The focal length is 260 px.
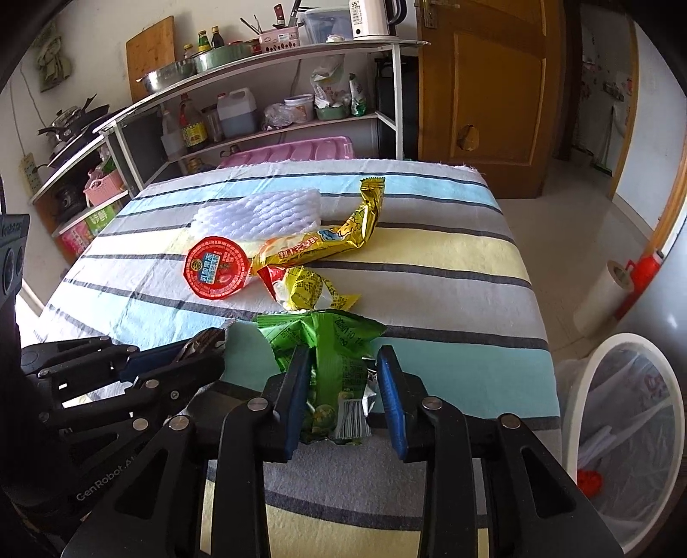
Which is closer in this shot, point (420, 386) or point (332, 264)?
point (420, 386)

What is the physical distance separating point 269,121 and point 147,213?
849 mm

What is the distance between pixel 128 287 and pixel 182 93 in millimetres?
1011

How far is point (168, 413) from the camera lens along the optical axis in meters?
0.089

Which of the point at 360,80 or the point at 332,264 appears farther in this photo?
the point at 360,80

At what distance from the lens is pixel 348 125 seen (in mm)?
1041

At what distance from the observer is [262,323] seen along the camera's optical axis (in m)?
0.126

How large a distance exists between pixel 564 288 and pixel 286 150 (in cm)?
120.1

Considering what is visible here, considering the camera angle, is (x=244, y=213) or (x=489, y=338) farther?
(x=244, y=213)

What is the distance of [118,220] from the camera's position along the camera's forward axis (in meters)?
0.322

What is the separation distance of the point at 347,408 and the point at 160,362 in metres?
0.103

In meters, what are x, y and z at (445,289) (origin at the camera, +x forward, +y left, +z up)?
(0.164, -0.068, 0.000)

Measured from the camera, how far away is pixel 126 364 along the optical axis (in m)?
0.103

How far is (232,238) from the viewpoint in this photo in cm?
19.6

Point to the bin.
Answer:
[623, 434]

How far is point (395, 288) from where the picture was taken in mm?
169

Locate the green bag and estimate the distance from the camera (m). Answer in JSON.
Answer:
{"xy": [331, 365], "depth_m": 0.107}

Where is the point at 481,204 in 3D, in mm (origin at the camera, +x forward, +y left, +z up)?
(230, -141, 85)

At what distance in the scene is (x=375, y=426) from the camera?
0.114 m
